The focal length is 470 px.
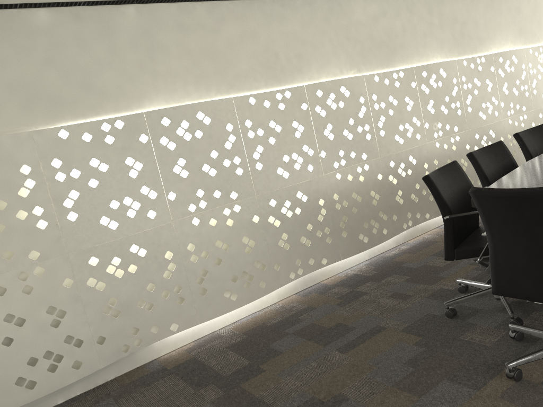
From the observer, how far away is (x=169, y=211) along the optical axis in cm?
276

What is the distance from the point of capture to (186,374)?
97.8 inches

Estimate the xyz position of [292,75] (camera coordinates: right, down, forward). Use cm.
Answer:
(15, -91, 333)

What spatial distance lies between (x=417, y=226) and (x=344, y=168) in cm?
98

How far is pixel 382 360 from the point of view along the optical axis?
2169 millimetres

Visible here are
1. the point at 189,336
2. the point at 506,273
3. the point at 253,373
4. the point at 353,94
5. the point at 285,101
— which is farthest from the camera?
the point at 353,94

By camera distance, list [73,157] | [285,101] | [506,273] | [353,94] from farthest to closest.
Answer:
1. [353,94]
2. [285,101]
3. [73,157]
4. [506,273]

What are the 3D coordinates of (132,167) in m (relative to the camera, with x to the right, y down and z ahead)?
(-0.78, -0.20, 2.64)

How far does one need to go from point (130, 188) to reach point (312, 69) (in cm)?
161

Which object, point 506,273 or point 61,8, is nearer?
point 506,273

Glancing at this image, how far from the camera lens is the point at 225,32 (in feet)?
9.97

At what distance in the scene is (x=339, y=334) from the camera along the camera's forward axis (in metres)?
2.54

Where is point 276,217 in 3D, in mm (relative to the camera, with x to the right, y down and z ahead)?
(34, 95, 3166)

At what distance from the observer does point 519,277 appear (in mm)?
1756

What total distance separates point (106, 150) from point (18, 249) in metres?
0.67

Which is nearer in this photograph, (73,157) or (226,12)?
(73,157)

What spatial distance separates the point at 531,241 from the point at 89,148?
213cm

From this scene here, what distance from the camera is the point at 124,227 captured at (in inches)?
102

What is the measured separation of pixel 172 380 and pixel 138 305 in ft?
1.63

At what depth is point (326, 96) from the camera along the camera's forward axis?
3406 mm

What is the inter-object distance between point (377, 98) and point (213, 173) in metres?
1.55

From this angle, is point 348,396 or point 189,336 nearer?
point 348,396

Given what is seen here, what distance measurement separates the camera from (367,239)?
146 inches
